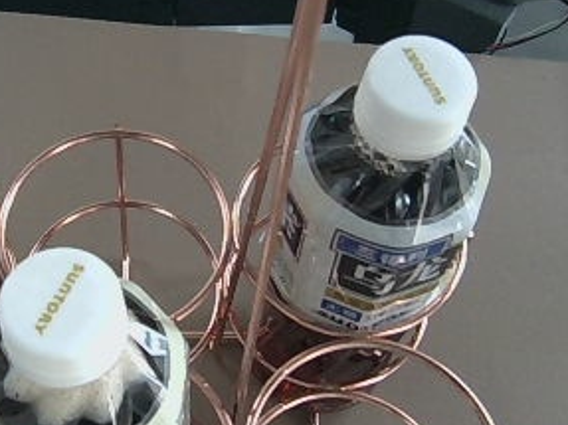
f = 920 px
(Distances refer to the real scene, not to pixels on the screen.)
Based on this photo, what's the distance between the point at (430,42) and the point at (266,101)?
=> I get 25.4 centimeters.
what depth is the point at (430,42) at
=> Roughly 26.4 centimeters from the viewpoint.
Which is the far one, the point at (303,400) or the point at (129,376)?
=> It would be the point at (303,400).
